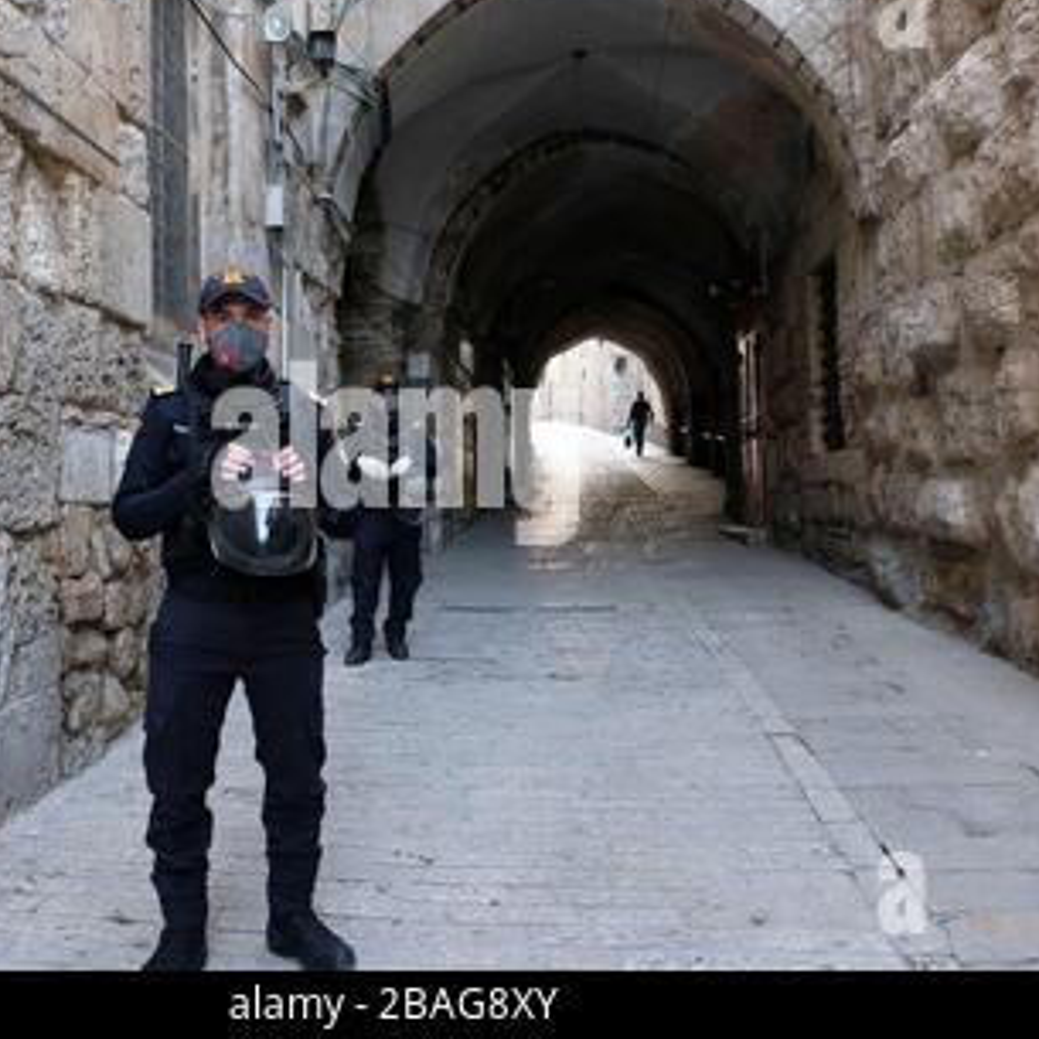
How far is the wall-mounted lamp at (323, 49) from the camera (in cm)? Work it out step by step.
Opposite edges: (322, 28), (322, 75)
Real span ≈ 29.3 cm
Apparent span = 75 - 28 = 47 px
Focal length ≈ 1230 px
Distance = focal length × real span / apparent span = 1230 × 29.3 / 47 = 766.8 cm
